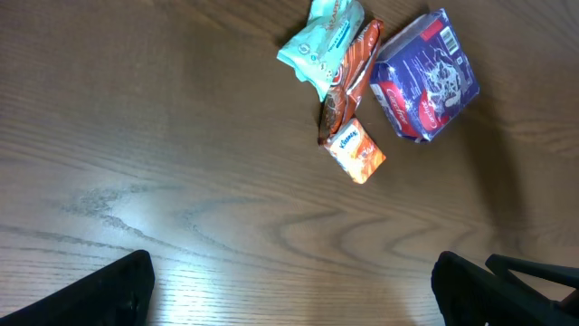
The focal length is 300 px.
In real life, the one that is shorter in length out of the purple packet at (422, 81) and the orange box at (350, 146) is the orange box.
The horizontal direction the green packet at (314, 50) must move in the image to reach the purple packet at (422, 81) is right.
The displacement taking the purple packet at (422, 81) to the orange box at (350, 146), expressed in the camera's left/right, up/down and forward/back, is 4 inches to the left, 3 inches down and 0 inches forward.
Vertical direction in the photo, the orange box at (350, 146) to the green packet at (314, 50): up.
